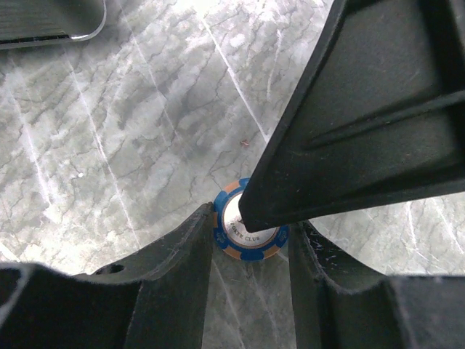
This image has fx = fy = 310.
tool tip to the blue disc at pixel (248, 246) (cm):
1.6
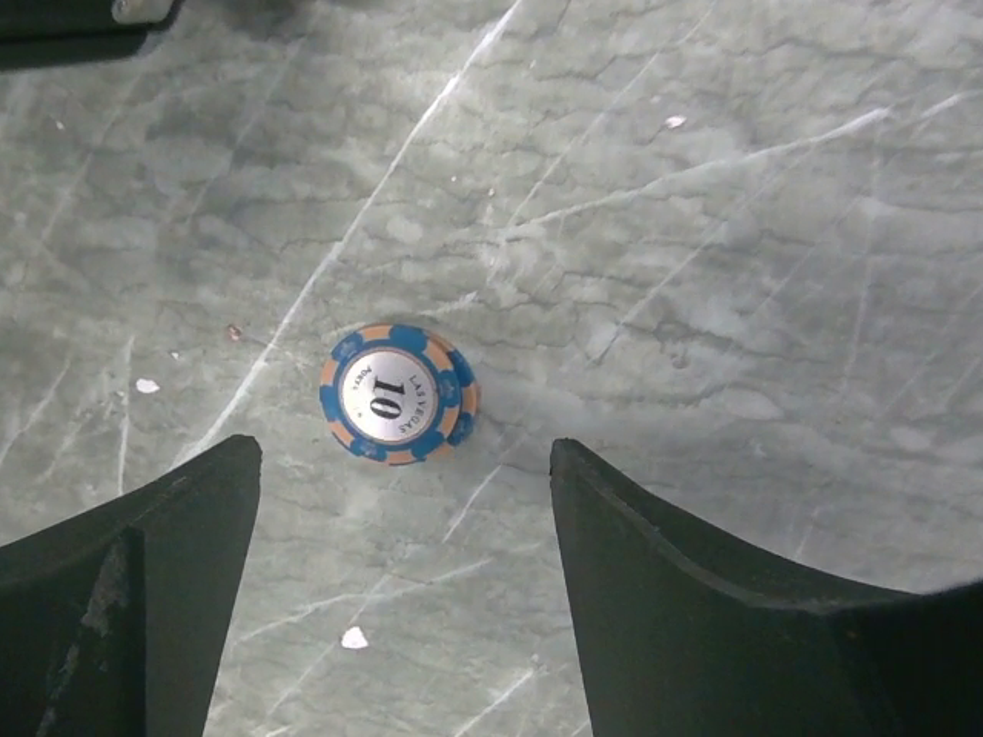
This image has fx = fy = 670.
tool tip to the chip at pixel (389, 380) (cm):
3.9
